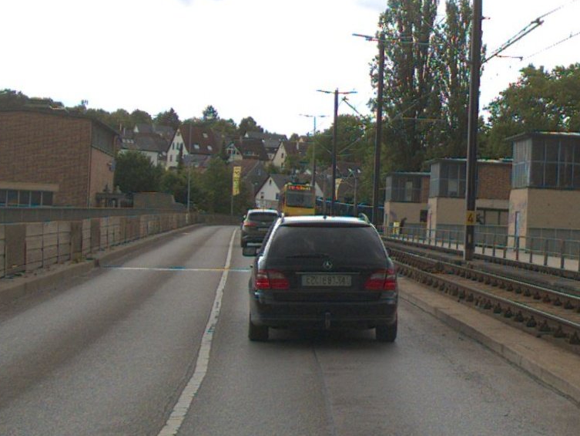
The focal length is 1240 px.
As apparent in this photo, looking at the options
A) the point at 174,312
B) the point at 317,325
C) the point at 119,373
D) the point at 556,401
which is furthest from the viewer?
the point at 174,312

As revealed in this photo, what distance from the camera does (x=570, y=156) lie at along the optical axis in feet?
191

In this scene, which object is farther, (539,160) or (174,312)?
(539,160)

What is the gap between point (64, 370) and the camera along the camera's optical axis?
12.0m

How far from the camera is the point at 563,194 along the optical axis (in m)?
58.0

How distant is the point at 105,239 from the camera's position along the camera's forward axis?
3794 cm

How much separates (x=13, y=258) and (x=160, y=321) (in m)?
6.14

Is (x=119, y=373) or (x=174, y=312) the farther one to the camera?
(x=174, y=312)

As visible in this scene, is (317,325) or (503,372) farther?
(317,325)

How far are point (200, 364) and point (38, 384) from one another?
6.42 feet

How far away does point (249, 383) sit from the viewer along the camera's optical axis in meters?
11.4

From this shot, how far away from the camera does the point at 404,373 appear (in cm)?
1214

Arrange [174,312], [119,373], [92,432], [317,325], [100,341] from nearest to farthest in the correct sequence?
[92,432] < [119,373] < [317,325] < [100,341] < [174,312]

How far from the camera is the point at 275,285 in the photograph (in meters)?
13.7

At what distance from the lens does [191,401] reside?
33.5 ft

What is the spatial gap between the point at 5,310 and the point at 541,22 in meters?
21.0

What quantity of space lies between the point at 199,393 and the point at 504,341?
4324mm

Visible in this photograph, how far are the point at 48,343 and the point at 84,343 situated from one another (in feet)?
1.30

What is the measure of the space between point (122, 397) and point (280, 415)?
5.45 ft

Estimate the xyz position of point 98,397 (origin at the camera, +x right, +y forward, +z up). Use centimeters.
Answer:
(-157, 1044, -141)

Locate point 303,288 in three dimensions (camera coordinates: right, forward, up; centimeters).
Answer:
(15, 1369, -74)

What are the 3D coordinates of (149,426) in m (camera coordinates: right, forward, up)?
(-1.00, 9.07, -1.42)

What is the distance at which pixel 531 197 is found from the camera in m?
58.0
